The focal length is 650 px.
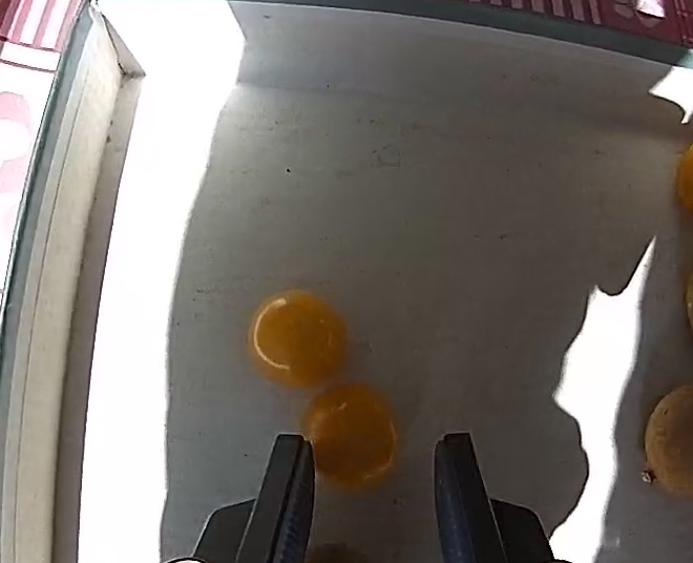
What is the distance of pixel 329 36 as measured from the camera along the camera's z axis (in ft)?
0.479

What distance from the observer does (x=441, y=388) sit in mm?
147

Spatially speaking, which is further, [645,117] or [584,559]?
[645,117]

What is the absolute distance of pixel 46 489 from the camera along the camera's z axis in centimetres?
13.3

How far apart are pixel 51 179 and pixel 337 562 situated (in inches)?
3.85

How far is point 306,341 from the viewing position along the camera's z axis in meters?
0.132

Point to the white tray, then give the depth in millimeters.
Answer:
(54, 222), 130 millimeters

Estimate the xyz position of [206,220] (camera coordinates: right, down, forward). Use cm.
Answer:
(-3.4, -1.5, 15.4)

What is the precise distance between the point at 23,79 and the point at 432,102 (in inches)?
4.36

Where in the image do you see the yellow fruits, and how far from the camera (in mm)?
(299, 337), 132 mm

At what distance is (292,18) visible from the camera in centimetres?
14.0

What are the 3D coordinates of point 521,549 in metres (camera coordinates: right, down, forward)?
(0.025, 0.038, 0.084)

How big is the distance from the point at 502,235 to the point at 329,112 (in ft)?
0.176

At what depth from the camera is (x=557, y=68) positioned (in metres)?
0.149

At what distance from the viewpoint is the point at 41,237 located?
124 millimetres

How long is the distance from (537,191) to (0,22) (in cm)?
15.3

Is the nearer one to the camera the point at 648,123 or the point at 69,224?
the point at 69,224

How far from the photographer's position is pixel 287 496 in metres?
0.098
